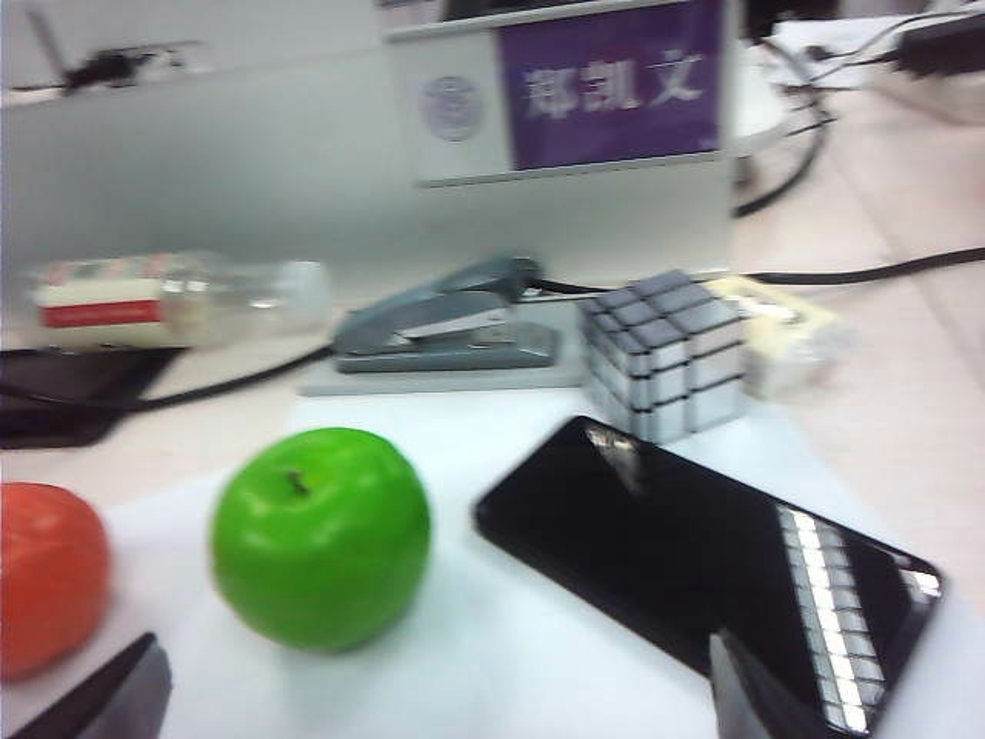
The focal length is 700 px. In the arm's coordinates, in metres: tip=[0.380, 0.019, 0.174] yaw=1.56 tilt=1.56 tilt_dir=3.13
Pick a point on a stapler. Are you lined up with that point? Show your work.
Stapler: at (453, 322)
Going straight down, the gripper lands: below the image
Gap right in the image: about -0.043 m
Gap up in the image: about 0.289 m
Image right, in the arm's axes = (cos(yaw), sin(yaw)) = (cos(1.56), sin(1.56)) = (0.011, 1.000)
Image up, in the arm's axes = (-sin(yaw), cos(yaw)) = (-1.000, 0.011)
Move = gap right * image right + gap up * image up = -0.043 * (0.011, 1.000) + 0.289 * (-1.000, 0.011) = (-0.289, -0.040) m
Goal = tip + move = (0.380, 0.019) + (-0.289, -0.040) = (0.091, -0.021) m
Distance to move = sqrt((-0.289)^2 + (-0.040)^2) = 0.292 m
Lined up (within 0.02 m)? 0.292 >= 0.02, so no
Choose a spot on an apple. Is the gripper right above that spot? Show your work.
Apple: at (323, 522)
Going straight down, the gripper lands: below the image
Gap right in the image: about -0.066 m
Gap up in the image: about 0.107 m
Image right, in the arm's axes = (cos(yaw), sin(yaw)) = (cos(1.56), sin(1.56)) = (0.011, 1.000)
Image up, in the arm's axes = (-sin(yaw), cos(yaw)) = (-1.000, 0.011)
Move = gap right * image right + gap up * image up = -0.066 * (0.011, 1.000) + 0.107 * (-1.000, 0.011) = (-0.108, -0.065) m
Goal = tip + move = (0.380, 0.019) + (-0.108, -0.065) = (0.272, -0.046) m
Distance to move = sqrt((-0.108)^2 + (-0.065)^2) = 0.126 m
Lined up (within 0.02 m)? 0.126 >= 0.02, so no
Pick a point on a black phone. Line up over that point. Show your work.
Black phone: at (685, 553)
Going straight down, the gripper lands: below the image
Gap right in the image: about 0.054 m
Gap up in the image: about 0.129 m
Image right, in the arm's axes = (cos(yaw), sin(yaw)) = (cos(1.56), sin(1.56)) = (0.011, 1.000)
Image up, in the arm's axes = (-sin(yaw), cos(yaw)) = (-1.000, 0.011)
Move = gap right * image right + gap up * image up = 0.054 * (0.011, 1.000) + 0.129 * (-1.000, 0.011) = (-0.128, 0.055) m
Goal = tip + move = (0.380, 0.019) + (-0.128, 0.055) = (0.252, 0.074) m
Distance to move = sqrt((-0.128)^2 + 0.055^2) = 0.139 m
Lined up already (within 0.02 m)? 0.139 >= 0.02, so no
